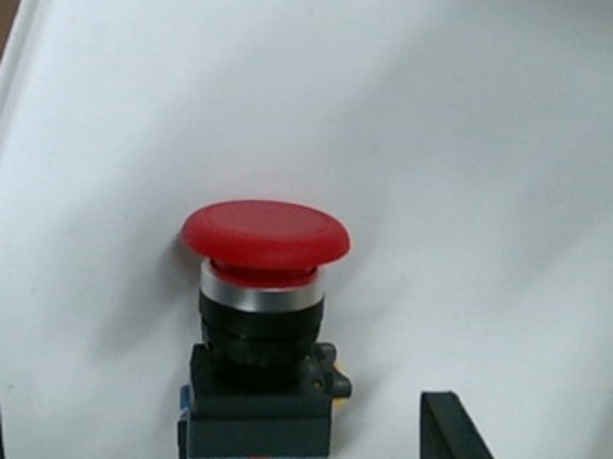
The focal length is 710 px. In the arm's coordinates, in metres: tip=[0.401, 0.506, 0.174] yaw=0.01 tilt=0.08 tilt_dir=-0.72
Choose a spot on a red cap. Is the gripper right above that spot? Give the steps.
Red cap: at (267, 245)
Spot straight below the gripper: (210, 406)
Offset right in the picture ~ 0.012 m
Offset up in the picture ~ 0.041 m
Picture right, in the arm's axes = (cos(yaw), sin(yaw)) = (cos(0.01), sin(0.01)) = (1.000, 0.010)
Picture up, in the arm's axes = (-sin(yaw), cos(yaw)) = (-0.010, 1.000)
Move = offset right * picture right + offset up * picture up = 0.012 * (1.000, 0.010) + 0.041 * (-0.010, 1.000) = (0.012, 0.041) m
Goal = tip + move = (0.401, 0.506) + (0.012, 0.041) = (0.413, 0.547) m
Length of the move = sqrt(0.012**2 + 0.041**2) = 0.043 m
Lined up (within 0.02 m)? 0.043 >= 0.02, so no
